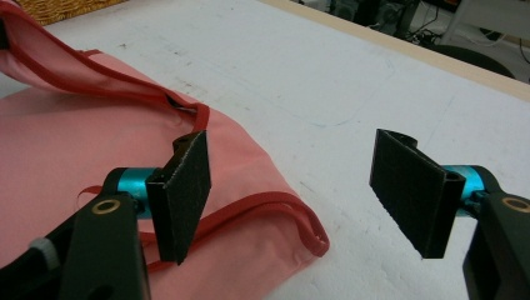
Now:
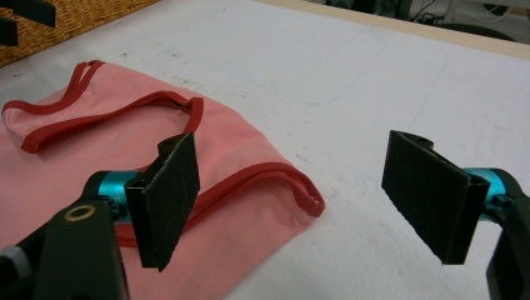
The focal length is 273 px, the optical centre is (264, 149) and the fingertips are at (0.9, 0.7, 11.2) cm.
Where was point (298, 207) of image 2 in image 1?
[302, 244]
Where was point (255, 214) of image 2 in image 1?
[256, 246]
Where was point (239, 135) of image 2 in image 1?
[243, 153]
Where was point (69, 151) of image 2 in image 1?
[57, 152]
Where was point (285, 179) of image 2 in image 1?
[290, 213]
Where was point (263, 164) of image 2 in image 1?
[267, 193]
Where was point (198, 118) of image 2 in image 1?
[204, 123]
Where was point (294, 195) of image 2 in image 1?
[298, 232]
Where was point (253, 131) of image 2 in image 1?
[257, 150]
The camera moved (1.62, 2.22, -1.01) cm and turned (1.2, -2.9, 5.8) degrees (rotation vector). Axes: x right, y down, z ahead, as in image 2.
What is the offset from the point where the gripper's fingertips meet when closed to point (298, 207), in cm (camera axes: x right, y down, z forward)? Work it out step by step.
In image 1: (302, 244)
Lens distortion: small
Without the rotation = (302, 244) rotated by (-1.2, 2.9, -5.8) degrees = (326, 246)
Disparity in y = 246 − 207 = 39 px
Pixels from centre = 246 − 149 = 97 px
Depth = (focal length × move down − pixels from centre × move ahead) ÷ disparity = (273 × 2.22 − 97 × (-1.01)) ÷ 39 = (606.06 − (-97.97)) ÷ 39 = 704.03 ÷ 39 = 18.1 cm
Right of the camera = (x − centre x) × depth ÷ focal length = (298 − 264) × 18.1 ÷ 273 = 2.3 cm
Down from the camera = (y − centre y) × depth ÷ focal length = (207 − 149) × 18.1 ÷ 273 = 3.8 cm
Offset = (right, down, depth) − fingertips = (2.3, 3.8, 18.1) − (0.9, 0.7, 11.2) = (1.4, 3.1, 6.9) cm
Between the fingers? no
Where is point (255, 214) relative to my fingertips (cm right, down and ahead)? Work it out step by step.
In image 1: (256, 246)
Lens distortion: small
Without the rotation = (256, 246) rotated by (-1.2, 2.9, -5.8) degrees = (280, 252)
Disparity in y = 252 − 214 = 38 px
Pixels from centre = 252 − 149 = 103 px
Depth = (focal length × move down − pixels from centre × move ahead) ÷ disparity = (273 × 2.22 − 103 × (-1.01)) ÷ 38 = (606.06 − (-104.03)) ÷ 38 = 710.09 ÷ 38 = 18.7 cm
Right of the camera = (x − centre x) × depth ÷ focal length = (255 − 264) × 18.7 ÷ 273 = -0.6 cm
Down from the camera = (y − centre y) × depth ÷ focal length = (214 − 149) × 18.7 ÷ 273 = 4.5 cm
Offset = (right, down, depth) − fingertips = (-0.6, 4.5, 18.7) − (0.9, 0.7, 11.2) = (-1.5, 3.8, 7.5) cm
Between the fingers? no
